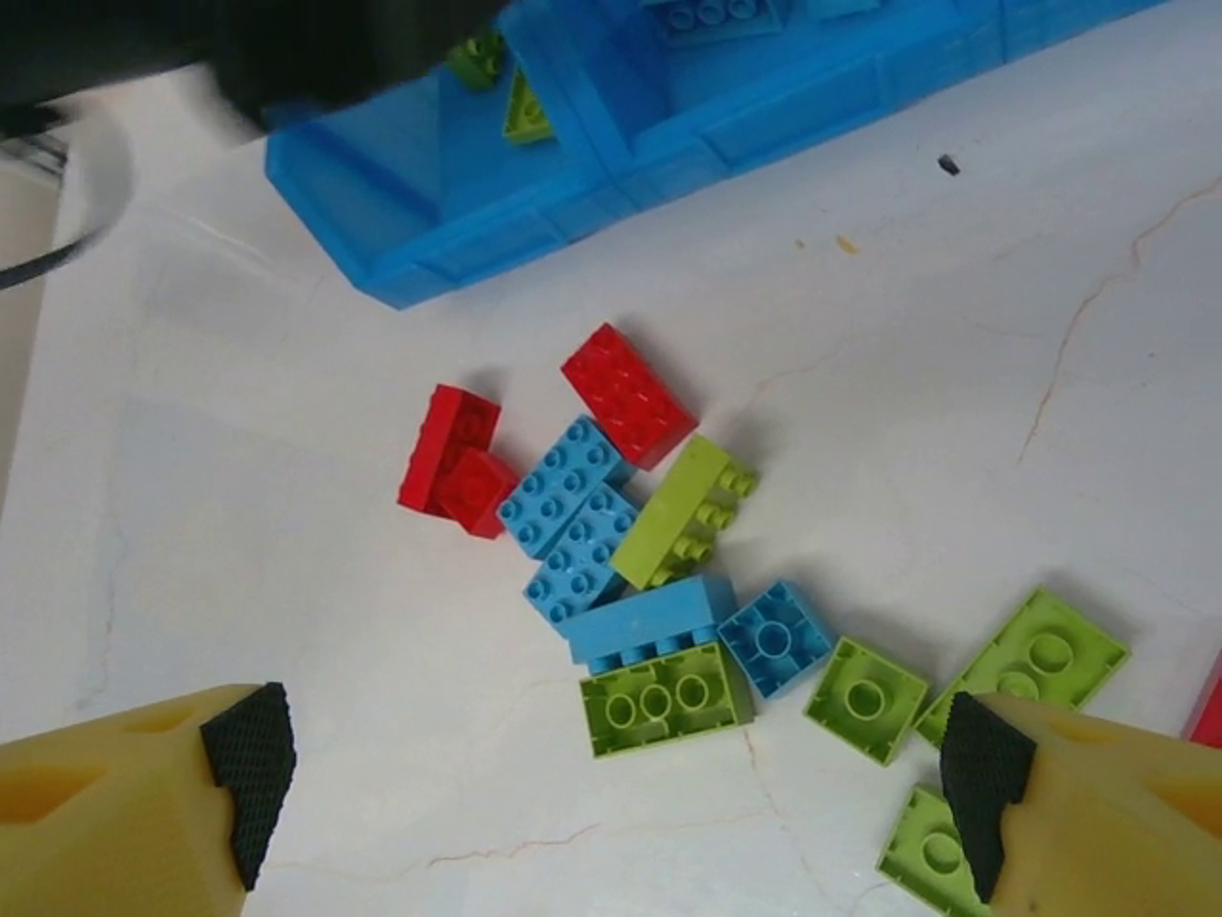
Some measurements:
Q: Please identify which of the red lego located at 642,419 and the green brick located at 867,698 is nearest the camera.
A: The green brick is closest.
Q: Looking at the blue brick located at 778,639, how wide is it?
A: It's about 3.4 centimeters across.
